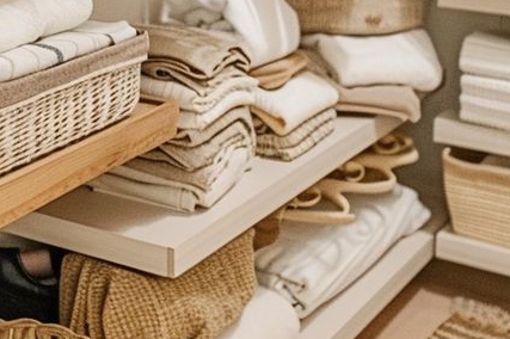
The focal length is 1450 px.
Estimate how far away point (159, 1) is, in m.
2.89
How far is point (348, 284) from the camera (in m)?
2.94
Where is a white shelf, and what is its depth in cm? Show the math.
Location: (196, 229)
Endpoints: (11, 232), (395, 128)
Size in pixels = sqrt((395 - 11)^2 + (232 - 128)^2) = 398 px
True size ≈ 65.9 cm
Distance from the camera = focal length * true size / size in pixels = 1450 * 65.9 / 398 = 240.1 cm
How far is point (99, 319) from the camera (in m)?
2.31
